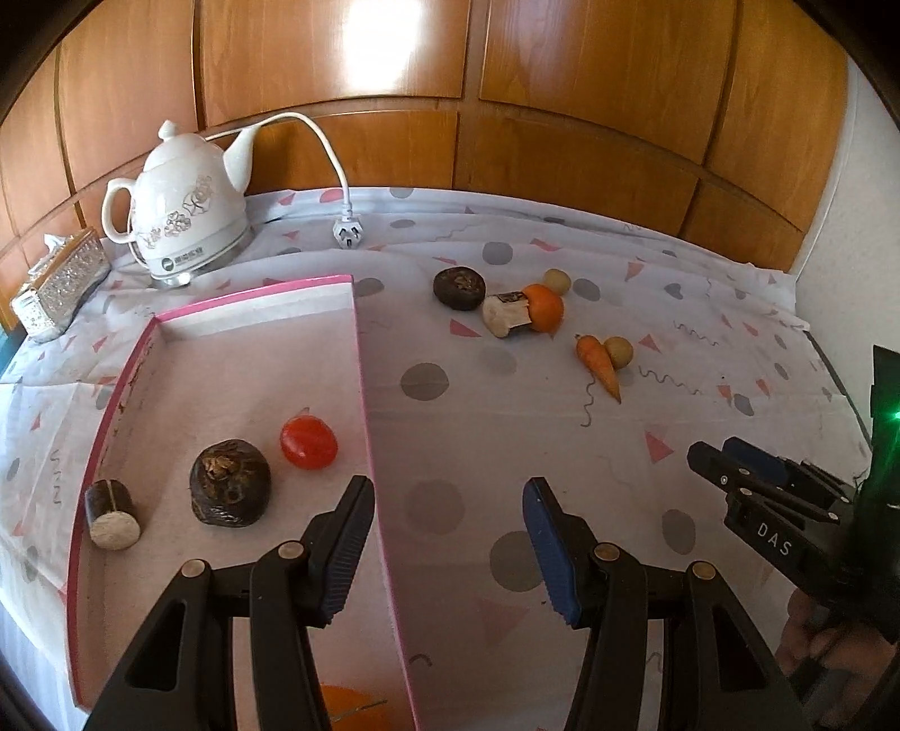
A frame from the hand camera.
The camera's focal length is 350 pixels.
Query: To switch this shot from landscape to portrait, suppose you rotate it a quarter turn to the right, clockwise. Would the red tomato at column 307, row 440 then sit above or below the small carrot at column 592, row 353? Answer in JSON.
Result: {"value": "above"}
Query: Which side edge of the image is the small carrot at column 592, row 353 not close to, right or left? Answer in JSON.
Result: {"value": "left"}
